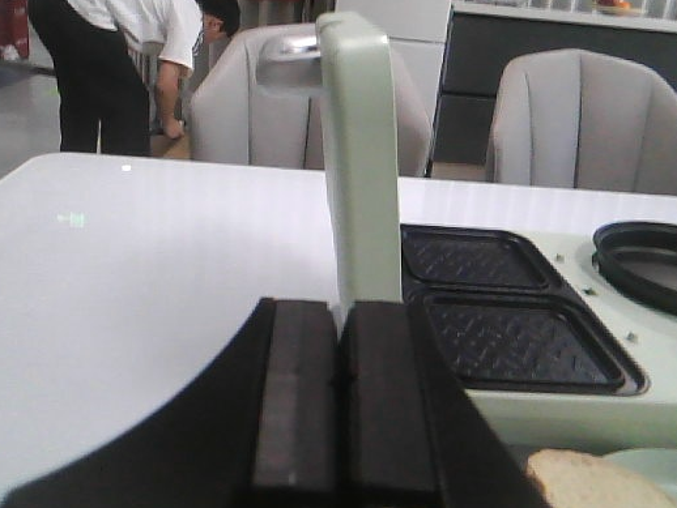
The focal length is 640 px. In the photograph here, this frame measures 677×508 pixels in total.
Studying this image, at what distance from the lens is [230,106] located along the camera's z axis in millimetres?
1264

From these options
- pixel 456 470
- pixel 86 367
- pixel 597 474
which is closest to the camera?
pixel 456 470

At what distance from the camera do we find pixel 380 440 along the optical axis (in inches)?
3.06

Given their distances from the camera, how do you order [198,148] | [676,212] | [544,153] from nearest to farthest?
[676,212] < [198,148] < [544,153]

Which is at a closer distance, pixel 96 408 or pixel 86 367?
pixel 96 408

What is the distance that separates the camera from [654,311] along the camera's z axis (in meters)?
0.470

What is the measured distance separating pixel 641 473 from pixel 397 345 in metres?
0.345

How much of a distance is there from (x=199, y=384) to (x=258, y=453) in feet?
0.054

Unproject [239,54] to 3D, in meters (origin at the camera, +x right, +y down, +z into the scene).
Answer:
(-0.201, -0.406, 1.279)

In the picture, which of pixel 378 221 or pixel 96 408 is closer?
pixel 378 221

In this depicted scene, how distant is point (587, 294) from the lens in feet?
1.581

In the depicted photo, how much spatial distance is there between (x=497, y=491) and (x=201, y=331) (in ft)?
1.492

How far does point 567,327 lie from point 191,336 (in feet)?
0.903

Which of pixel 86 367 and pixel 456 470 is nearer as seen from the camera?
pixel 456 470

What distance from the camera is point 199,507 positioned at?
6.4 cm

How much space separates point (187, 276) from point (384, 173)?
12.95 inches

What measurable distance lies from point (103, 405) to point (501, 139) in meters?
1.025

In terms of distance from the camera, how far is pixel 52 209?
2.309 ft

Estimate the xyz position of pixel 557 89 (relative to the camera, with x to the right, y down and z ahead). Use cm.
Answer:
(47.1, -35.4, 135.8)

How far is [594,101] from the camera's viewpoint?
1373 millimetres

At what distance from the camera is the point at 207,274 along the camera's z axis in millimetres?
594

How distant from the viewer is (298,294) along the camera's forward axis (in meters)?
0.574

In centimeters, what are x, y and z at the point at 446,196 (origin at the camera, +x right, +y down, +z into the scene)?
(14.5, -7.8, 85.9)
